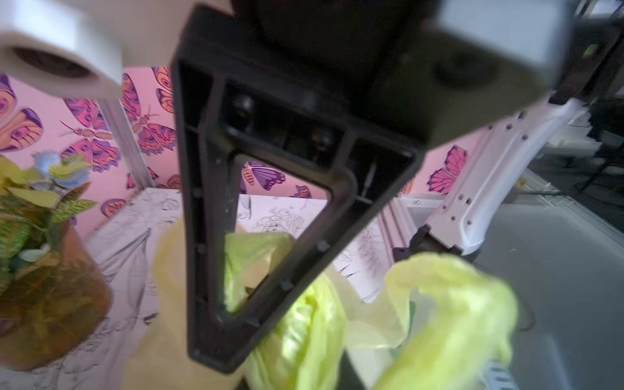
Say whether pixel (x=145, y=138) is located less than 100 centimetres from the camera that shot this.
yes
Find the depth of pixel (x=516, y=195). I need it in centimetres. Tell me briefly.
Relative to the camera, pixel (x=516, y=195) sits at a depth of 66.4 centimetres.
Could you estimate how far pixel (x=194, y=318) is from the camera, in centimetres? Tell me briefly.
The z-distance from the camera to pixel (x=194, y=318) is 6.4 centimetres.
